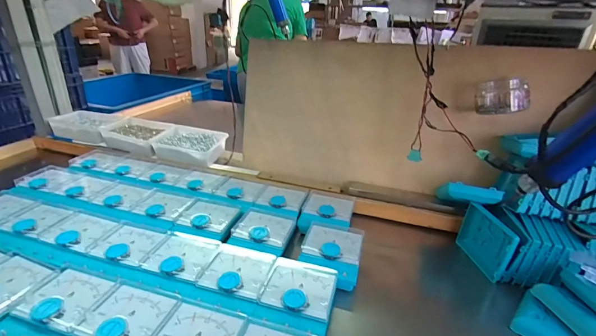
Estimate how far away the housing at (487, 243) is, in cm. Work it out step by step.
Endpoints: (461, 222), (509, 262)
Real span ≈ 11.2 cm
Span in pixels = √((509 − 461)² + (262 − 222)²) = 62 px
Focal length ≈ 310 px
Depth = focal length × real span / span in pixels = 310 × 11.2 / 62 = 56.0 cm
